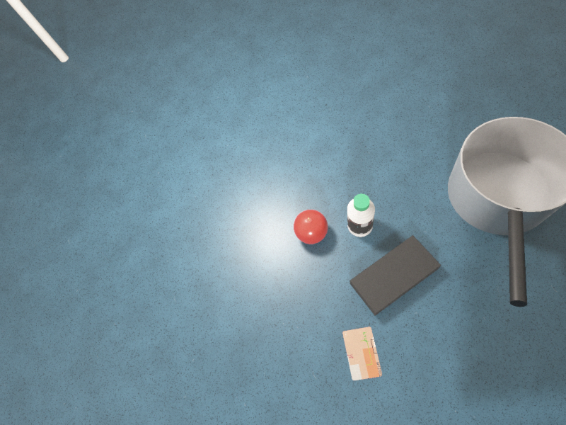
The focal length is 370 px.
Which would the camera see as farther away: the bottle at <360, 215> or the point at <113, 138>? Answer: The point at <113, 138>, I'd say.
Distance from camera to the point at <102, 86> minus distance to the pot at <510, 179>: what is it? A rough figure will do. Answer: I'd say 339mm.
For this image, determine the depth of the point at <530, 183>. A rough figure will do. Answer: That's 755mm.
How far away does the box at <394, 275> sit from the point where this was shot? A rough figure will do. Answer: Depth: 701mm.
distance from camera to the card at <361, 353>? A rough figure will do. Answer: It's about 676mm away.
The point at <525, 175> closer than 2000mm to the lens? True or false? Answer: True.
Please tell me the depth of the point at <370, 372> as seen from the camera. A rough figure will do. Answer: Approximately 660mm.
